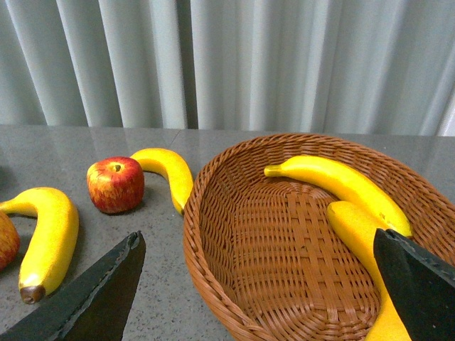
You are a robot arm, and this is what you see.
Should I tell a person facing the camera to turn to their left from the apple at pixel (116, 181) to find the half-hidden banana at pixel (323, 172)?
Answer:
yes
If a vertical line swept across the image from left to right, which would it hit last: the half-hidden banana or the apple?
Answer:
the half-hidden banana
